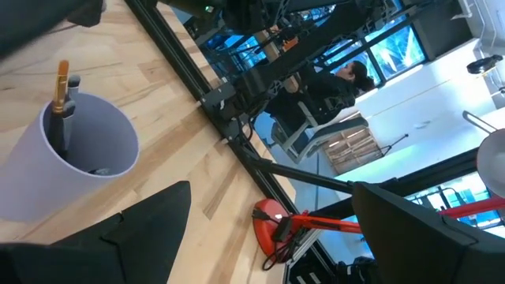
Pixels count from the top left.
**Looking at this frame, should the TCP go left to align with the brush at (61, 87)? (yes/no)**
yes

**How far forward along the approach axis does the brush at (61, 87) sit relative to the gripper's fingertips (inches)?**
Approx. 3.4 in.

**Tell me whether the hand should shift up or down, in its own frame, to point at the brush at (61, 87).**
Up.

